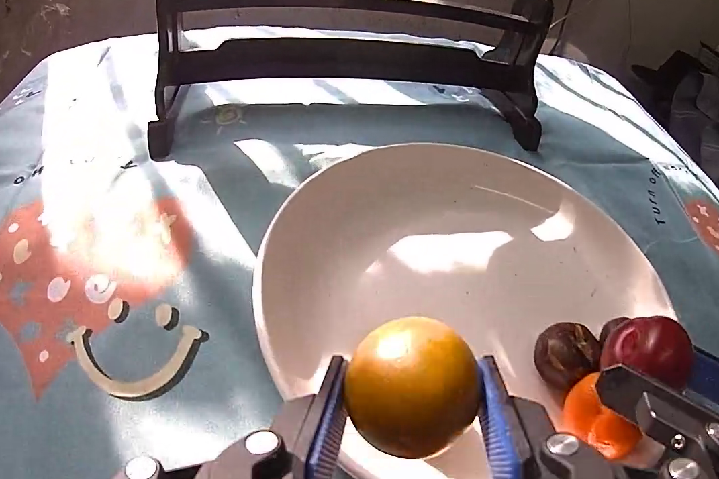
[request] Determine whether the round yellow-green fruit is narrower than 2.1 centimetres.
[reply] No.
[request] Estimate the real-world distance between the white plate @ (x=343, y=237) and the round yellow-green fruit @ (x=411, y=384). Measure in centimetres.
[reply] Approx. 16.1 centimetres.
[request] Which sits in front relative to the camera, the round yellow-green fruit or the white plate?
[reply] The round yellow-green fruit.
